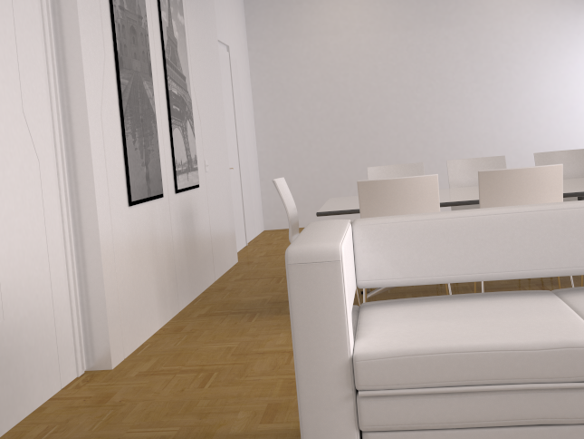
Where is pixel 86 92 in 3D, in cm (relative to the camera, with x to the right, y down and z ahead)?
(-115, -71, 444)

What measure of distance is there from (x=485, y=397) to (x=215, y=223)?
5181 mm

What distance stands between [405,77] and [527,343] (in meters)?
8.83

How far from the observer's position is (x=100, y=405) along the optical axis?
12.9ft

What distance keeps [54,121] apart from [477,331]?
2708mm

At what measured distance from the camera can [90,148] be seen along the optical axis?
14.6 feet

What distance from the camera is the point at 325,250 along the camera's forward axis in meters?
2.52

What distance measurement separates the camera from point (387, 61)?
11.0 m

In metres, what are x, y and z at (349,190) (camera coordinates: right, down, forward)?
(0.80, -0.40, 11.20)

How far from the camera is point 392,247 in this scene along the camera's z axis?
123 inches

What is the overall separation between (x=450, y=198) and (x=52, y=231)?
8.58 ft

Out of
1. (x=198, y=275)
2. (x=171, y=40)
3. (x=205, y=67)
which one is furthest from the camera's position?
(x=205, y=67)

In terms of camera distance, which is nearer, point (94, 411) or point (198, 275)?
point (94, 411)

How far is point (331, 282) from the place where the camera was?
252 cm

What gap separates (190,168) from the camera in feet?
21.7

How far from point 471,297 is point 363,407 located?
82 cm

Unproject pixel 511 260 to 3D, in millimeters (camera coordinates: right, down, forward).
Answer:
(822, 153, 3058)

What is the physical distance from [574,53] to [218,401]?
8.54 metres

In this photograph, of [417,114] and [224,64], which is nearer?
[224,64]

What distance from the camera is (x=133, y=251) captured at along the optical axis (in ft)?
16.6

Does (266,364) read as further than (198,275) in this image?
No

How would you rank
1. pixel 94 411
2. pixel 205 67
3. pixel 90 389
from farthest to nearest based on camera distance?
pixel 205 67 > pixel 90 389 > pixel 94 411

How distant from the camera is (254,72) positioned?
1118 centimetres
